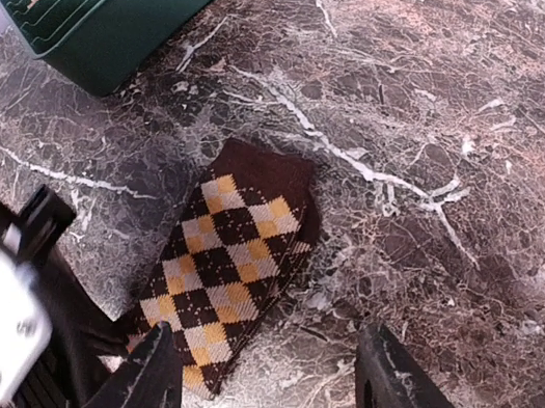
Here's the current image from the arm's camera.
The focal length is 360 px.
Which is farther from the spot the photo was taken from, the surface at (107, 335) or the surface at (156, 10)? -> the surface at (156, 10)
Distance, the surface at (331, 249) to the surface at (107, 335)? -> 142 millimetres
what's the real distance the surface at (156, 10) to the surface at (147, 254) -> 206 millimetres
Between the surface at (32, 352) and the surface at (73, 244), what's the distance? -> 191 millimetres
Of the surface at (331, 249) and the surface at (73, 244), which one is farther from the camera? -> the surface at (73, 244)
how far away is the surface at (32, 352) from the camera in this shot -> 90 millimetres
